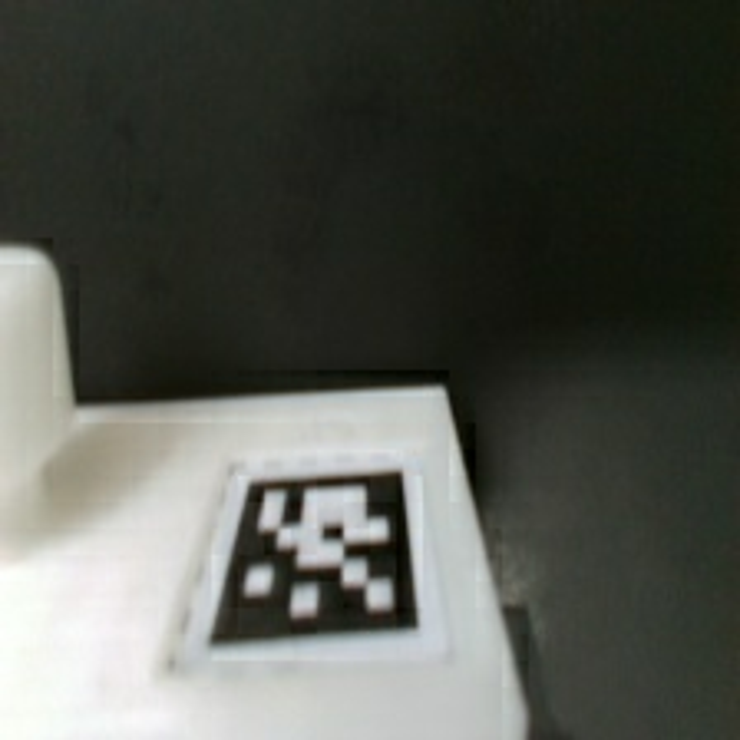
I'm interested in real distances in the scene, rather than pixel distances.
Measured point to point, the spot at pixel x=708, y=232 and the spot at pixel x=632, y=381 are 0.017 meters apart.
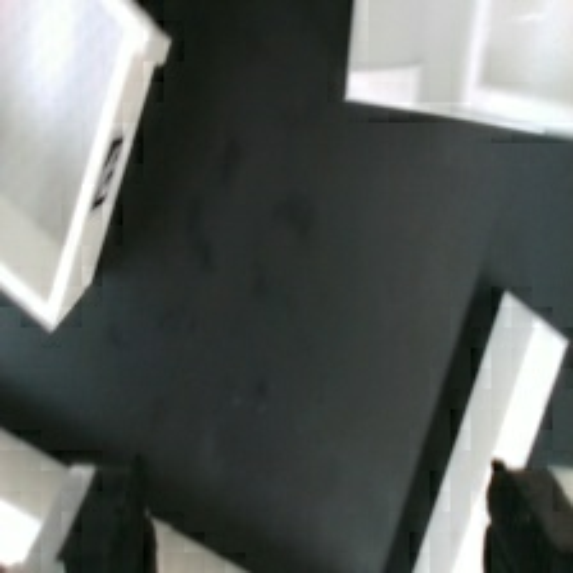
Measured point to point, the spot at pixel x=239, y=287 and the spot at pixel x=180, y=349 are 0.039 meters apart.
